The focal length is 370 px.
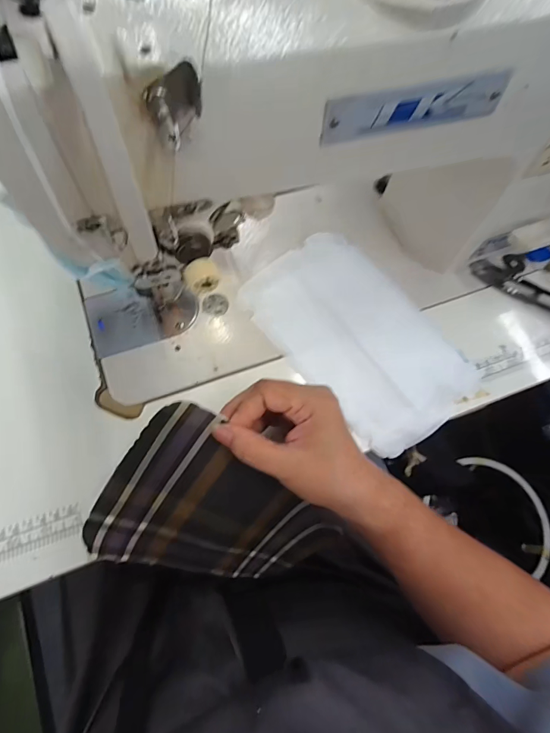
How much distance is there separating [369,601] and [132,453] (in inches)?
11.16

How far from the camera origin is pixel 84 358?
12.95 inches

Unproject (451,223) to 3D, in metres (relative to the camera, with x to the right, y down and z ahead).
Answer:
(0.160, -0.129, 0.346)

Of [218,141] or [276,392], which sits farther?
[276,392]

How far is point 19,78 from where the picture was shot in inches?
5.68

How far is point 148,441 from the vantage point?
25.0 centimetres

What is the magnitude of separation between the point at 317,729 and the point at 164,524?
0.524 ft

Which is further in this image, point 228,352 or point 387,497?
point 228,352

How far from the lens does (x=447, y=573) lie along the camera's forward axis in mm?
265

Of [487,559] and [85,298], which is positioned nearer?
[487,559]

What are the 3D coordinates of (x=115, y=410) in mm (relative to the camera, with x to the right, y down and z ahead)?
(-137, 39, 315)

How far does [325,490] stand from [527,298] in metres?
0.296

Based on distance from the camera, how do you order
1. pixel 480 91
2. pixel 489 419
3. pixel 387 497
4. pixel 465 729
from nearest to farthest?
pixel 465 729 → pixel 480 91 → pixel 387 497 → pixel 489 419

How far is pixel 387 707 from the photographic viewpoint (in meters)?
0.181

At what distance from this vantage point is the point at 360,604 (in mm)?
352

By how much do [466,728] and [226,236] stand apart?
36.0 centimetres

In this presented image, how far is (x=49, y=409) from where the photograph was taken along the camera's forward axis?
0.308m

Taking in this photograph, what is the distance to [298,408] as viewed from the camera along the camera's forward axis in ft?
0.818

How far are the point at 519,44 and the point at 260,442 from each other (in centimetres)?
26.1

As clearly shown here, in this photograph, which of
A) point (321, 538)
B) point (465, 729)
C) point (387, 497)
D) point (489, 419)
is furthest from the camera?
point (489, 419)

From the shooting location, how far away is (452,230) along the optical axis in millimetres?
347

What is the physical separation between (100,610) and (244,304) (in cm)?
36.5

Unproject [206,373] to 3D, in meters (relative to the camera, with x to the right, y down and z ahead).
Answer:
(-0.063, 0.008, 0.335)
